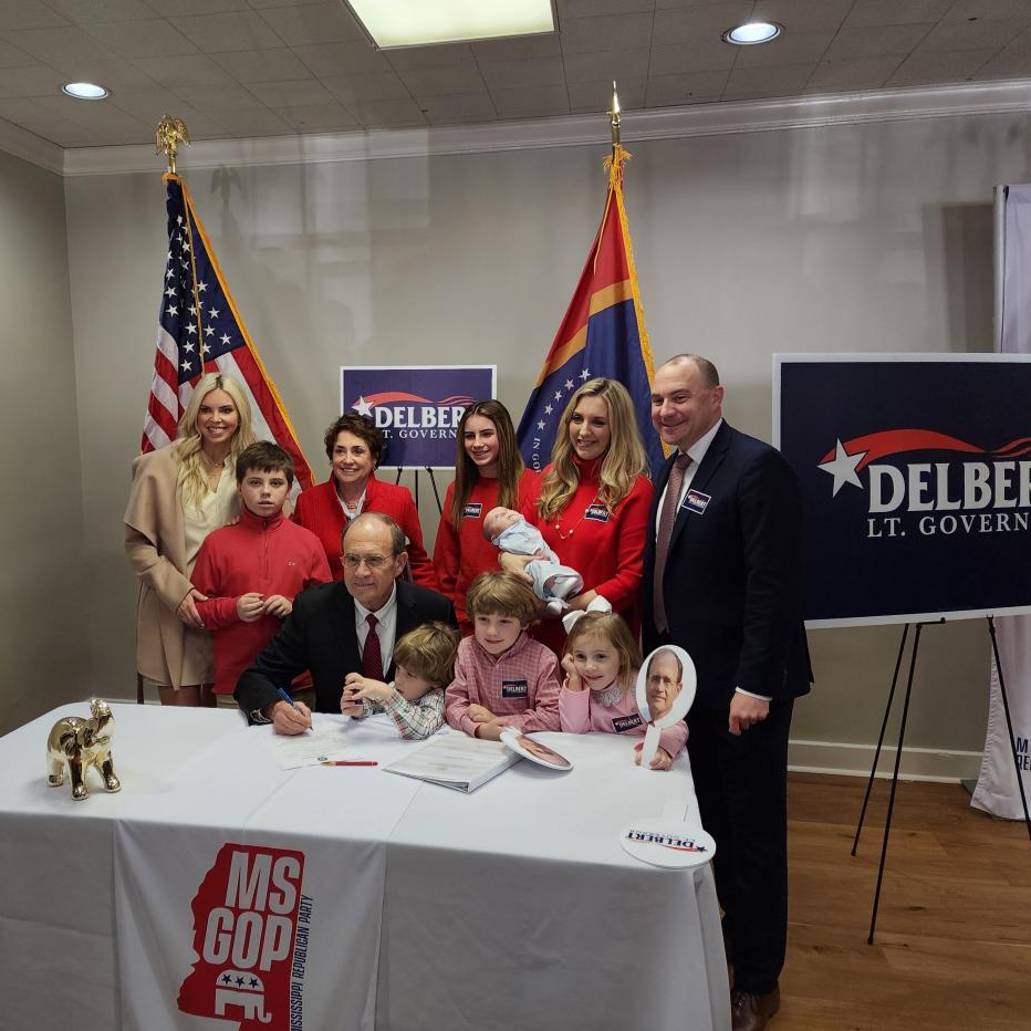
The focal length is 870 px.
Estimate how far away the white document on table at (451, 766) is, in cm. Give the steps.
Opposite edges: (384, 770), (518, 758)
True size ≈ 28.9 cm
Size in the image = sqrt((518 - 384)^2 + (770 - 758)^2) = 135 px
Depth = focal length * true size / size in the image = 870 * 28.9 / 135 = 186.2 cm
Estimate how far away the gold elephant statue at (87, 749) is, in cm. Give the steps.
Opposite edges: (89, 702), (88, 796)
True size ≈ 19.0 cm
Size in the image = sqrt((89 - 88)^2 + (796 - 702)^2) = 94 px
Depth = focal length * true size / size in the image = 870 * 19.0 / 94 = 175.9 cm
